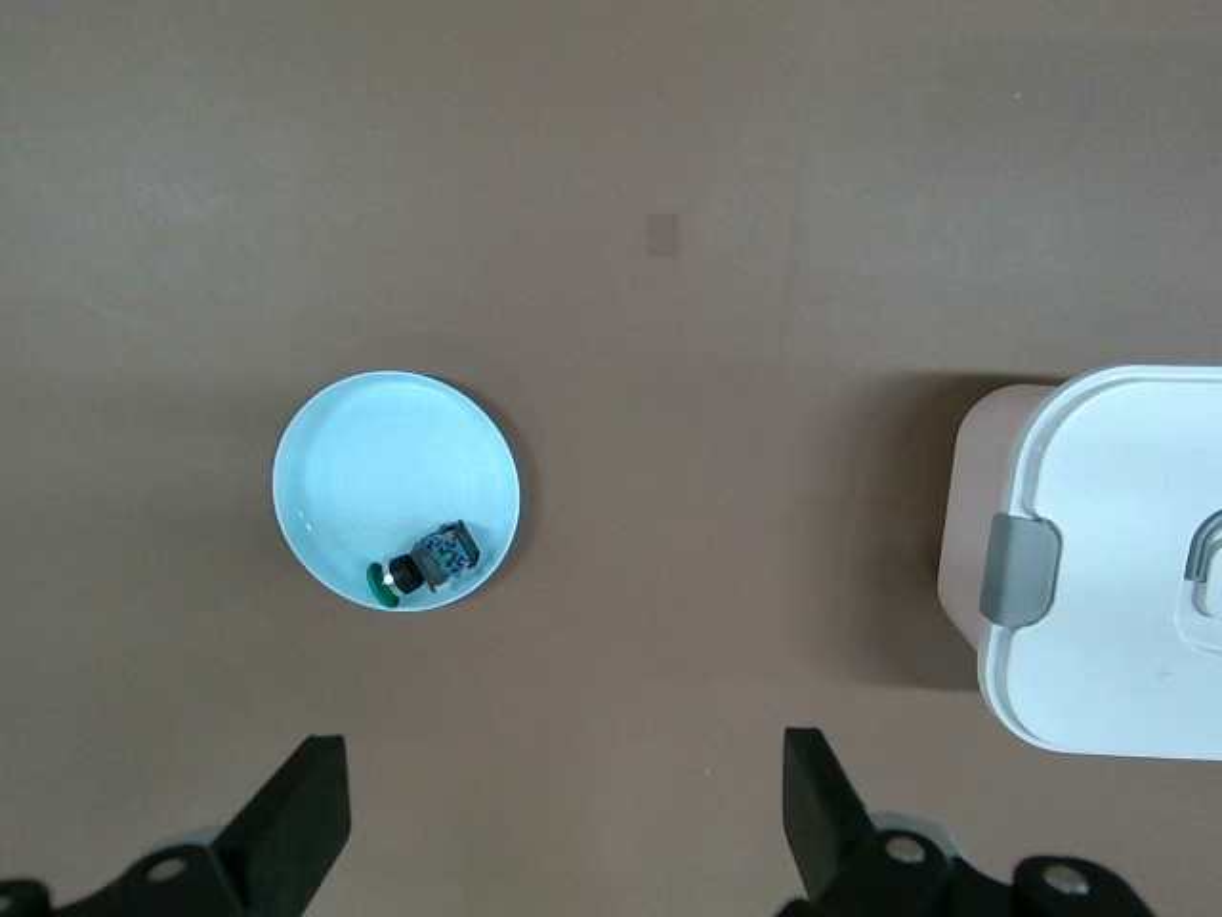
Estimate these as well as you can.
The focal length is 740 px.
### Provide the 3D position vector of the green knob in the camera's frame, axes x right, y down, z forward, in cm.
[-13.1, 6.8, 54.9]

